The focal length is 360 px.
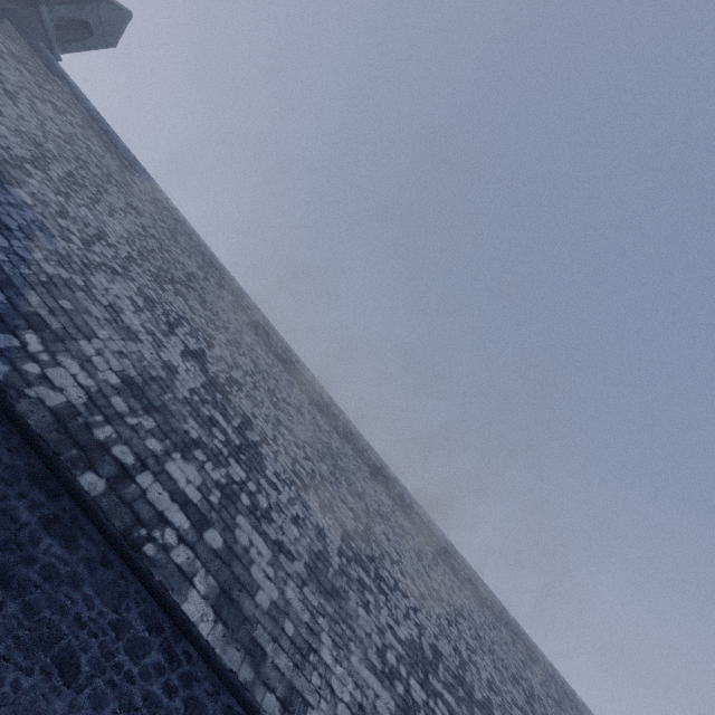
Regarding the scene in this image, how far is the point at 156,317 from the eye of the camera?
8227 millimetres

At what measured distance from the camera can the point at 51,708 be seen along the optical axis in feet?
13.3

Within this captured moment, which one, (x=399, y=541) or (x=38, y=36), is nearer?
(x=399, y=541)

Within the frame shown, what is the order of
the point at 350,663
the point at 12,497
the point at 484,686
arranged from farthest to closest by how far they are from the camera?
the point at 484,686 > the point at 350,663 > the point at 12,497

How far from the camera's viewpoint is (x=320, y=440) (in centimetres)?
1099

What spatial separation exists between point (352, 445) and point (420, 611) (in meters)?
5.29

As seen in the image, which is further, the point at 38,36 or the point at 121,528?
the point at 38,36

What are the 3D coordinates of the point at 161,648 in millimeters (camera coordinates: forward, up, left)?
(4566, -3717, 2504)

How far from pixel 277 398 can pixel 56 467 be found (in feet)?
20.1

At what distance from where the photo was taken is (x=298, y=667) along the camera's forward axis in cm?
539

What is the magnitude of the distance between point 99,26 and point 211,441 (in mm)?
18887

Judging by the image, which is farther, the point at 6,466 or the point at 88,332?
the point at 88,332

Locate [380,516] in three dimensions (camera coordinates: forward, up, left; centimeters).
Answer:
(1089, -485, -70)

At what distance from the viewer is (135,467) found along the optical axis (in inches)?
213

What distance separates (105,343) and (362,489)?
26.1ft

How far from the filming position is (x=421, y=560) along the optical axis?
1110 cm

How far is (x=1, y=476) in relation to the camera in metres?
4.52

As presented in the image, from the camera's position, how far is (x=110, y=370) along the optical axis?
6.20 meters

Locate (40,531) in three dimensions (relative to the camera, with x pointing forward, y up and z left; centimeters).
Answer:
(449, -218, 398)

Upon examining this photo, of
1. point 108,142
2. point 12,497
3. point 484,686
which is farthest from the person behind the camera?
point 108,142

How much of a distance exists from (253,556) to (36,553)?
2894 mm

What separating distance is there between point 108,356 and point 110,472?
2.29m

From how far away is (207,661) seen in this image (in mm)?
4562
